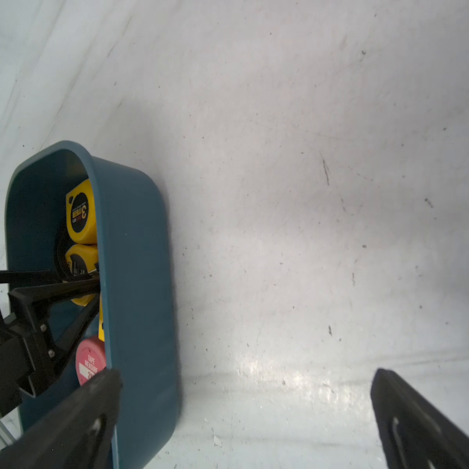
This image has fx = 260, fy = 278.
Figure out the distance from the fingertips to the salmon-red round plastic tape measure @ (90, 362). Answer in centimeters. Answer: 22.2 centimeters
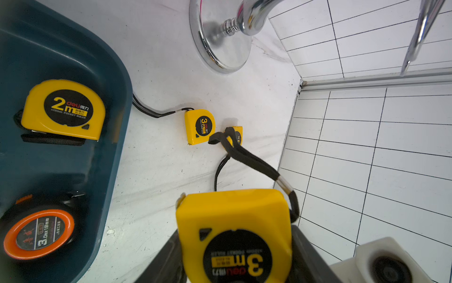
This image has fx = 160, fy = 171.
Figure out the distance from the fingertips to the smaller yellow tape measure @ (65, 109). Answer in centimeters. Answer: 20.0 centimeters
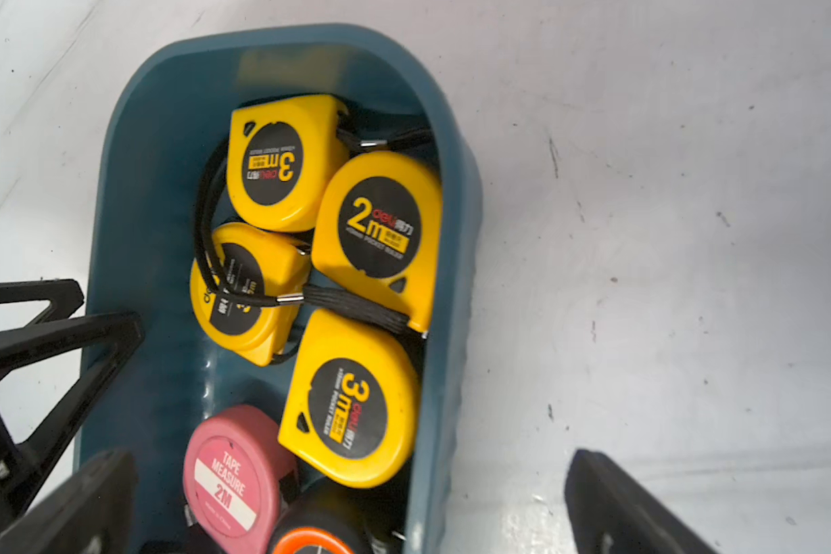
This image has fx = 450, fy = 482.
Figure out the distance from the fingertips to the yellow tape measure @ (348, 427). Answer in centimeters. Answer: 7.7 centimeters
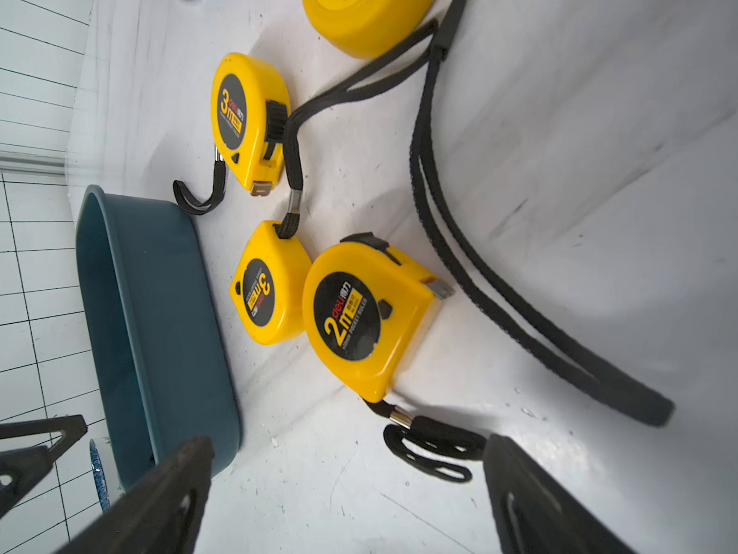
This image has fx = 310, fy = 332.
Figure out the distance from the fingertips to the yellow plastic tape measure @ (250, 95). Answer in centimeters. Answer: 15.5 centimeters
